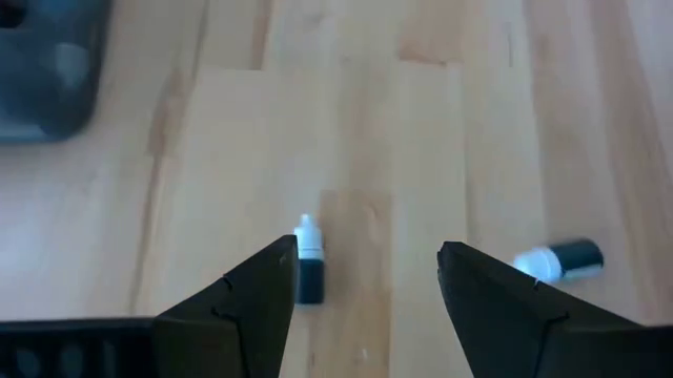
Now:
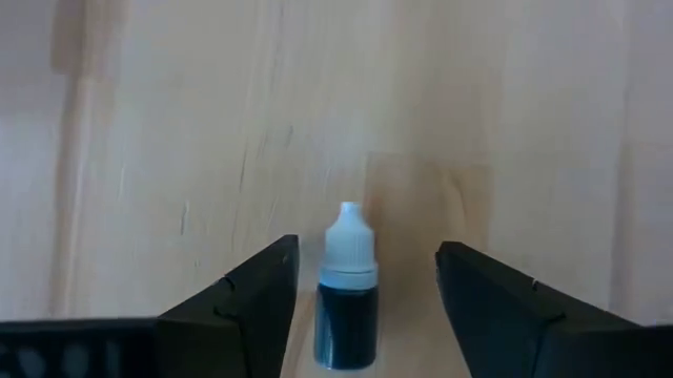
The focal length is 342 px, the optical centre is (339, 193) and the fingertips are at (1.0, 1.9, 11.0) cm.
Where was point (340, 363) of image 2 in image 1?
[301, 303]
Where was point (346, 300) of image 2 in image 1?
[309, 266]
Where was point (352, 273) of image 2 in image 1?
[308, 249]
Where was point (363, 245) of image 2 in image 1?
[315, 236]
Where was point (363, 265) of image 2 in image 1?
[314, 245]
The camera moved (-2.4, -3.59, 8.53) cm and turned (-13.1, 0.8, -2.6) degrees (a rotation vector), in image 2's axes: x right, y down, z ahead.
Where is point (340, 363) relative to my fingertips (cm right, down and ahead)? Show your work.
Match in image 1: (301, 303)
Lens distortion: small
Corrected for the turn = (301, 303) rotated by (13.1, -0.8, 2.6) degrees = (295, 220)
Disparity in y = 220 − 363 = -143 px
Pixels from centre = 220 − 193 = 27 px
Depth = (focal length × move down − pixels from centre × move ahead) ÷ disparity = (342 × (-3.59) − 27 × 8.53) ÷ (-143) = (-1227.78 − 230.31) ÷ (-143) = -1458.09 ÷ (-143) = 10.2 cm
Right of the camera = (x − centre x) × depth ÷ focal length = (340 − 339) × 10.2 ÷ 342 = 0.0 cm
Down from the camera = (y − centre y) × depth ÷ focal length = (363 − 193) × 10.2 ÷ 342 = 5.1 cm
From the fingertips = (right, down, depth) − fingertips = (0.0, 5.1, 10.2) − (1.0, 1.9, 11.0) = (-1.0, 3.2, -0.8) cm
Between the fingers? no
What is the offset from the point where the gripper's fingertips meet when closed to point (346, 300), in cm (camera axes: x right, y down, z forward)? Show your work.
Match in image 1: (309, 266)
Lens distortion: small
Corrected for the turn = (309, 266) rotated by (13.1, -0.8, 2.6) degrees = (303, 185)
Disparity in y = 185 − 300 = -115 px
Pixels from centre = 185 − 193 = -8 px
Depth = (focal length × move down − pixels from centre × move ahead) ÷ disparity = (342 × (-3.59) − (-8) × 8.53) ÷ (-115) = (-1227.78 − (-68.24)) ÷ (-115) = -1159.54 ÷ (-115) = 10.1 cm
Right of the camera = (x − centre x) × depth ÷ focal length = (346 − 339) × 10.1 ÷ 342 = 0.2 cm
Down from the camera = (y − centre y) × depth ÷ focal length = (300 − 193) × 10.1 ÷ 342 = 3.2 cm
From the fingertips = (right, down, depth) − fingertips = (0.2, 3.2, 10.1) − (1.0, 1.9, 11.0) = (-0.8, 1.3, -0.9) cm
Between the fingers? yes
